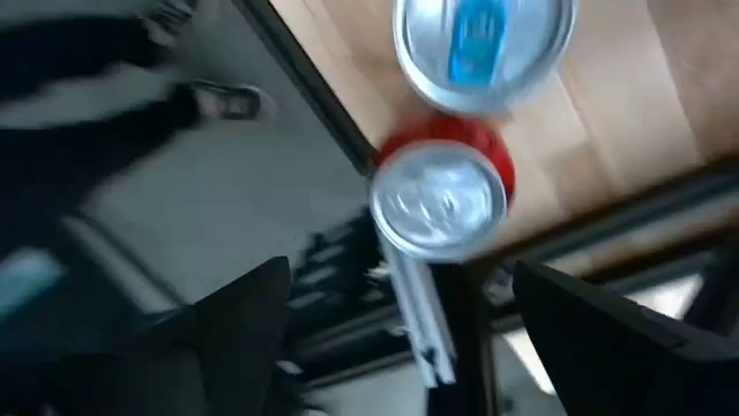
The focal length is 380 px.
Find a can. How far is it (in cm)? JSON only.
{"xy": [509, 57], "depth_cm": 11.1}
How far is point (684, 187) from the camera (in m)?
0.238
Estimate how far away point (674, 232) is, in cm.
26.6
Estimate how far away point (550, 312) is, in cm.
8.8
